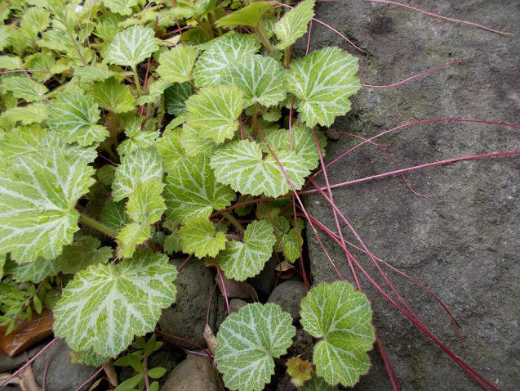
Find the distance between the round scalloped leaf at (115, 303) and the camera. Tell me briefly.

Estimated at 22.7 cm.

What is the distance between the camera and the gray rock at (189, 305)? Tell me briefly.

I'd say 26.7 cm.

Say the depth of point (13, 308). Tell me briefly.

Roughly 26.8 cm from the viewpoint.

